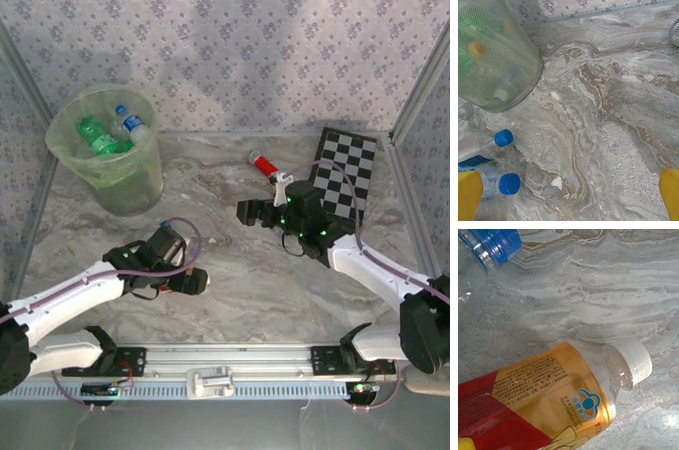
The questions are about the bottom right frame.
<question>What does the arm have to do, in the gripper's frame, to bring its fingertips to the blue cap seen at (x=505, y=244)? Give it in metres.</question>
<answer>0.042 m to the left, 0.079 m up, 0.062 m forward</answer>
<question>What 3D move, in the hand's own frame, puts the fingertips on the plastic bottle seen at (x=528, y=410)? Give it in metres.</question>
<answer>0.026 m to the left, 0.009 m up, 0.014 m forward</answer>
